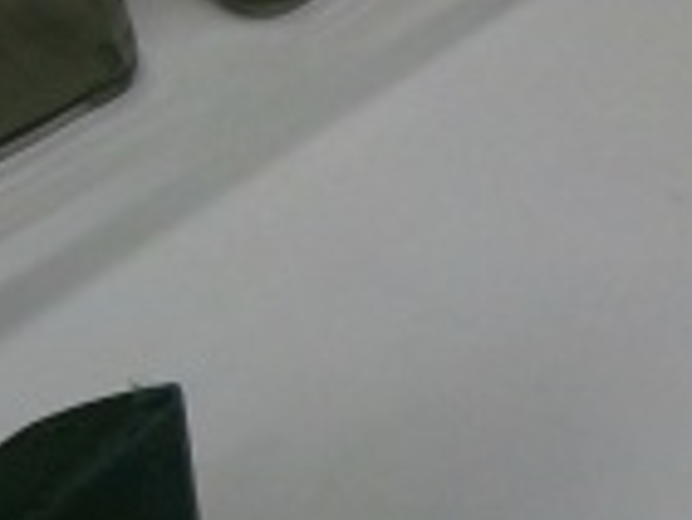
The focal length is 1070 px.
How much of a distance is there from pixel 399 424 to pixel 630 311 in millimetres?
43

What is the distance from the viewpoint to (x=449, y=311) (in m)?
0.172

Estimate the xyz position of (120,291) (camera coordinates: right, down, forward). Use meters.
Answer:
(-0.033, 0.005, 0.178)

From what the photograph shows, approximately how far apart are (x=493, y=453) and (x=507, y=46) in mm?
99

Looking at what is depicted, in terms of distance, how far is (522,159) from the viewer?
196 mm

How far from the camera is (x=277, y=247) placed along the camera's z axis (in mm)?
183

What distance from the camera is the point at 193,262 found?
18.1 cm

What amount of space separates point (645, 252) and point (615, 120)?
0.118 feet

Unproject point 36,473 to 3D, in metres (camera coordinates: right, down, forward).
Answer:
(-0.020, 0.015, 0.079)

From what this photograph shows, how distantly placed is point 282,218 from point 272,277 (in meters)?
0.014

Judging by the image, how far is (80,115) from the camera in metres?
0.207

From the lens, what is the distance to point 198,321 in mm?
173

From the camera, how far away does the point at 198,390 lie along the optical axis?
16.4 centimetres

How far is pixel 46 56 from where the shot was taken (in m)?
0.196

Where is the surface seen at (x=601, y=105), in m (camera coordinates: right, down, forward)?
(0.050, -0.031, 0.206)

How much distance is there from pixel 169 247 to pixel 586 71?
8.9 centimetres

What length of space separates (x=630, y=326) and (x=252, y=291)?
0.197 feet

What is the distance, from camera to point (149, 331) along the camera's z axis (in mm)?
172
